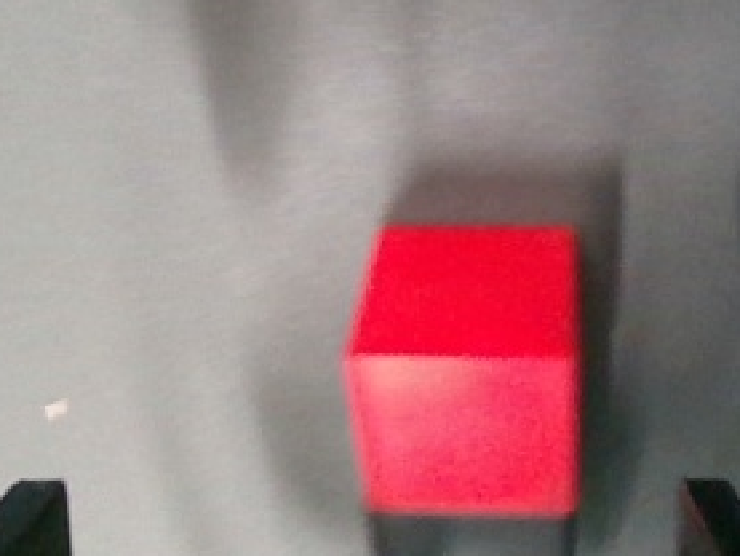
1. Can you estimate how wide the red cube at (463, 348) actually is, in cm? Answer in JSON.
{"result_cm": 3.3}
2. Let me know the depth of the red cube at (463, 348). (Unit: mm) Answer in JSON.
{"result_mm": 148}
